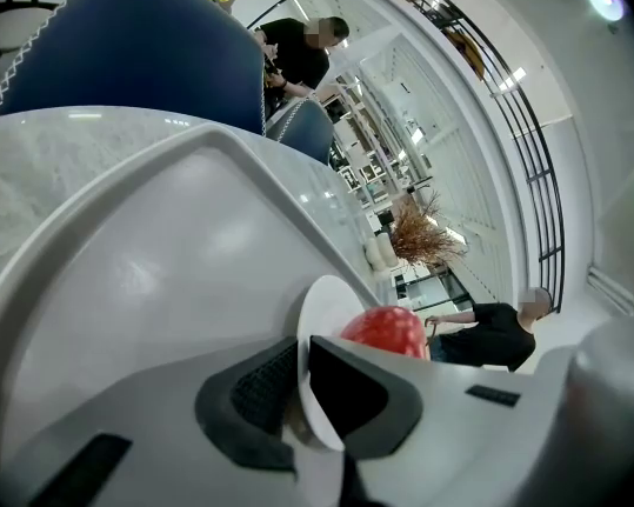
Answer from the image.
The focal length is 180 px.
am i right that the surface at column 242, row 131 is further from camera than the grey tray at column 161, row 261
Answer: Yes.
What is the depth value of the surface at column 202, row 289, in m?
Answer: Approx. 0.083 metres.
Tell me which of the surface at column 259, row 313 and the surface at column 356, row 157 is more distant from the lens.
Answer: The surface at column 356, row 157.
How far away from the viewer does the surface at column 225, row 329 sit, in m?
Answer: Approx. 0.086 metres.
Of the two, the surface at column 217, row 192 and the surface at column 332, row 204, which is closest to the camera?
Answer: The surface at column 217, row 192.
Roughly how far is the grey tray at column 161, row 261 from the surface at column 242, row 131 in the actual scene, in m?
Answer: Approx. 0.217 metres.
